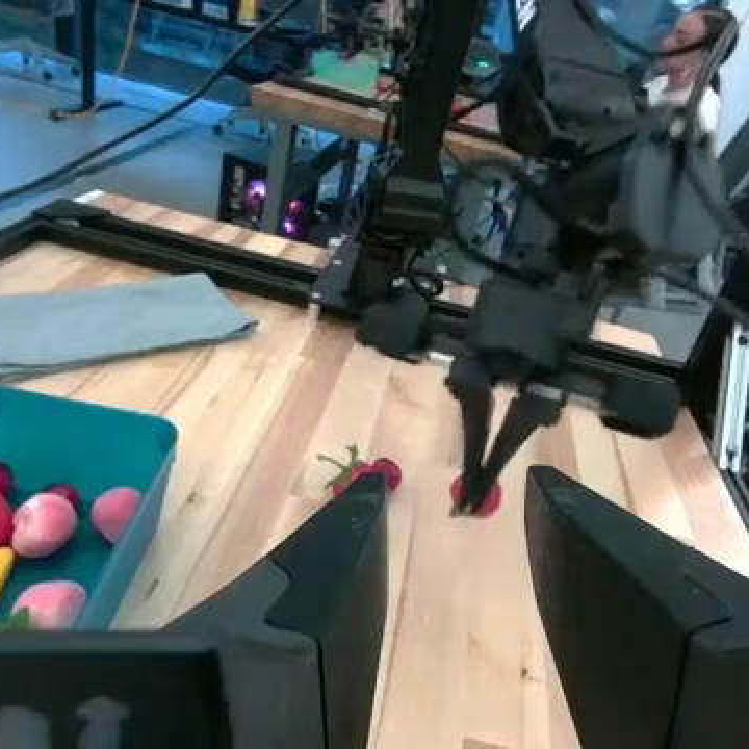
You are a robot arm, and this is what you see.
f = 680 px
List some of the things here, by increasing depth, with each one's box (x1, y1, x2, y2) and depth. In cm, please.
1. red radish: [10, 580, 87, 630], 32.1 cm
2. red radish: [10, 493, 77, 558], 36.3 cm
3. red radish: [92, 487, 141, 543], 38.3 cm
4. wooden desk: [252, 81, 518, 233], 186.7 cm

